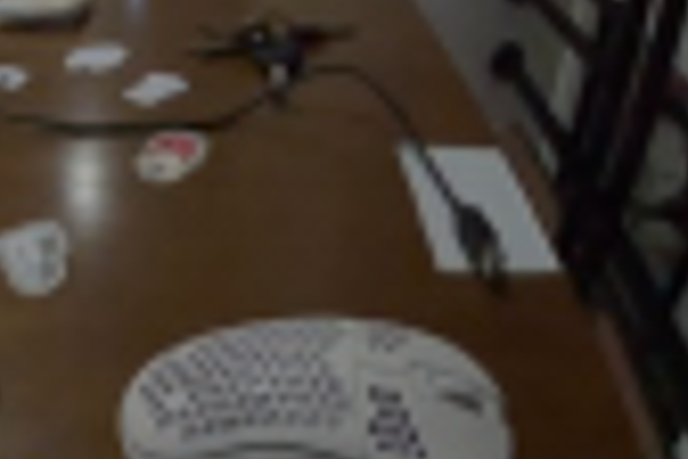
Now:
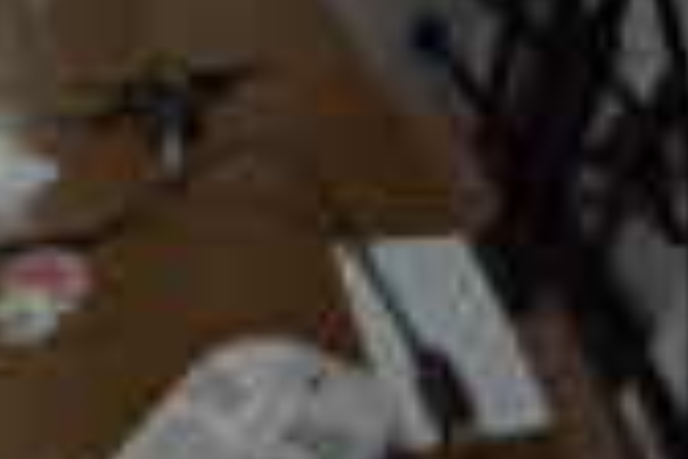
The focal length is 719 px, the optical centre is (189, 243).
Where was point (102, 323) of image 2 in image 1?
[220, 176]
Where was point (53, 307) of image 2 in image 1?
[182, 163]
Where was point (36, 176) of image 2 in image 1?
[169, 86]
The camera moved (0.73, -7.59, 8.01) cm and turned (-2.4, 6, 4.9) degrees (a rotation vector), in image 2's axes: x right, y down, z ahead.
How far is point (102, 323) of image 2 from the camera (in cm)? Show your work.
Same point in image 1: (220, 176)
Lens distortion: small
Without the rotation = (220, 176) rotated by (2.4, -6, -4.9) degrees = (138, 146)
Disparity in y = 146 - 323 = -177 px
Pixels from centre = 146 - 243 = -97 px
Depth = (focal length * move down - pixels from centre * move ahead) / disparity = (719 * (-7.59) - (-97) * 8.01) / (-177) = (-5457.21 - (-776.97)) / (-177) = -4680.24 / (-177) = 26.4 cm
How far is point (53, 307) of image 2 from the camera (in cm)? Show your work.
Same point in image 1: (182, 163)
Lens distortion: small
Without the rotation = (182, 163) rotated by (2.4, -6, -4.9) degrees = (98, 136)
Disparity in y = 136 - 307 = -171 px
Pixels from centre = 136 - 243 = -107 px
Depth = (focal length * move down - pixels from centre * move ahead) / disparity = (719 * (-7.59) - (-107) * 8.01) / (-171) = (-5457.21 - (-857.07)) / (-171) = -4600.14 / (-171) = 26.9 cm
